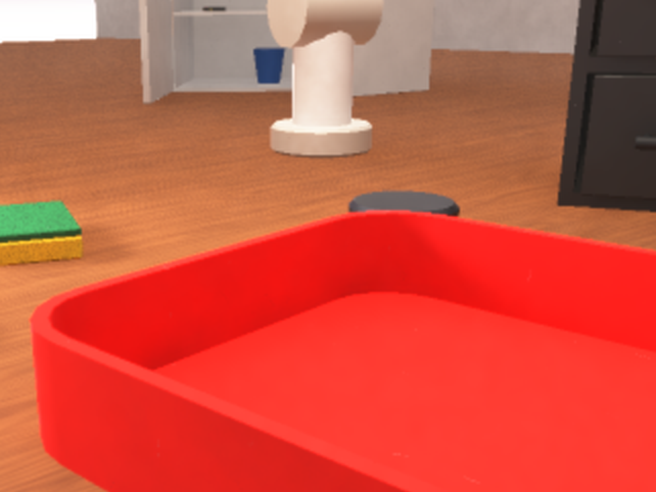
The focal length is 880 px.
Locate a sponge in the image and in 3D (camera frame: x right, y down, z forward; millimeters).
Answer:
(29, 233), at (-220, -10, 629)

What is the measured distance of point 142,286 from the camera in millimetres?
427

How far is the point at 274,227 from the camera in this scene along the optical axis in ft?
2.481

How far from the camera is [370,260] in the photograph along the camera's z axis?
1.872 ft

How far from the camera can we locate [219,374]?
1.447 ft

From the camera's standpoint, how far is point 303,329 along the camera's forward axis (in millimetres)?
508

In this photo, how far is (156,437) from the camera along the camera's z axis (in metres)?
0.306

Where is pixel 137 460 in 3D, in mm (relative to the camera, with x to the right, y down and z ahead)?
(-70, 80, 316)

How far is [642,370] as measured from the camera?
465 millimetres

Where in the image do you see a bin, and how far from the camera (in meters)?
[536,427], 0.397 meters

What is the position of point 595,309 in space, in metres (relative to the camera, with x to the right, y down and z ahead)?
(0.146, 0.036, 0.506)

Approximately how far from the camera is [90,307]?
403mm
